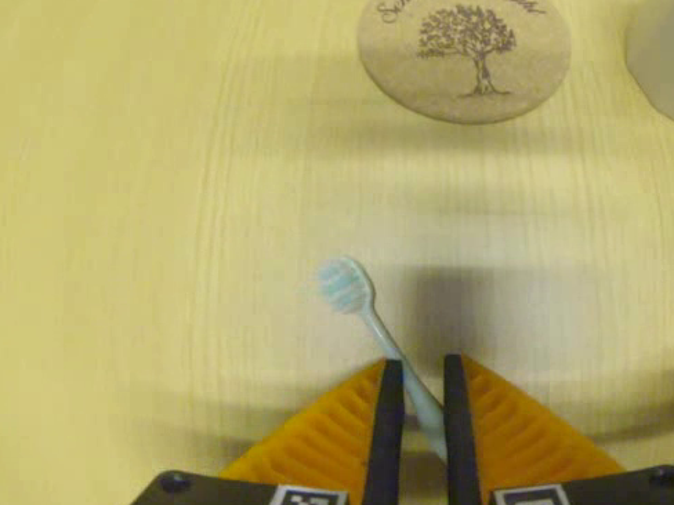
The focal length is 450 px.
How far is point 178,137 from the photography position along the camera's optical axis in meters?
0.179

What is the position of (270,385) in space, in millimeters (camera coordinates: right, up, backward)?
(-27, -58, -161)

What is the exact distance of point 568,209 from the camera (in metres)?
0.151

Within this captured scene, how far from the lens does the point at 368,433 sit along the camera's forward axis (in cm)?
10.9

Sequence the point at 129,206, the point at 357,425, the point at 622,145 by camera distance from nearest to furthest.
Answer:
the point at 357,425 → the point at 622,145 → the point at 129,206

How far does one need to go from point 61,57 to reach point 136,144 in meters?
0.104

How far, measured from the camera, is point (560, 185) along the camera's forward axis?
0.152 meters

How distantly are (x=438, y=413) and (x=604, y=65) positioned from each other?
0.592 feet

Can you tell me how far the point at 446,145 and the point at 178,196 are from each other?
0.112 metres

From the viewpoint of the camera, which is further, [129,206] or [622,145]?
[129,206]

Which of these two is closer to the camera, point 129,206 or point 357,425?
point 357,425

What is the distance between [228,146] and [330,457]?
5.40 inches

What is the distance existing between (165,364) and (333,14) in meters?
0.189

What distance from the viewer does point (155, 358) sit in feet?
0.554

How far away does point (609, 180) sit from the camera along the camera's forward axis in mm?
149

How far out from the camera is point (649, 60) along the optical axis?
132 millimetres

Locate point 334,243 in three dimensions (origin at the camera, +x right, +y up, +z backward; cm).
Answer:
(-0.1, 0.4, -16.4)

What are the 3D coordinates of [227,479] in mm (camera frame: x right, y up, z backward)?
(-25, -55, -80)

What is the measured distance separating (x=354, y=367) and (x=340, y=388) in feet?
0.075

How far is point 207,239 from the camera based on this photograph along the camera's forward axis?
0.172 m

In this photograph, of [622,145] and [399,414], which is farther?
[622,145]

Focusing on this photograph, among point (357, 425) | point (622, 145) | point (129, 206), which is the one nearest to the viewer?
point (357, 425)

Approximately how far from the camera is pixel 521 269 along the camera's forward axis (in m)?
0.151
